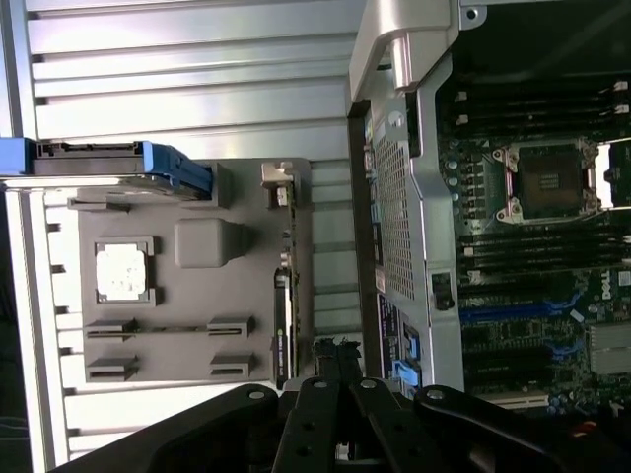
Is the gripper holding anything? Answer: No, nothing visible
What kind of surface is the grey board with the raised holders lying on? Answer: A ridged, silver metal surface
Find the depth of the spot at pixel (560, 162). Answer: 35.1 cm
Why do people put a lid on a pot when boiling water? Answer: A lid keeps the heat in, so the water boils faster.
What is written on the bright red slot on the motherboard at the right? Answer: There is no bright red slot there; the brightly coloured long slot is blue.
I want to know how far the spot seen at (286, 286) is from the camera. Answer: 29.1 cm
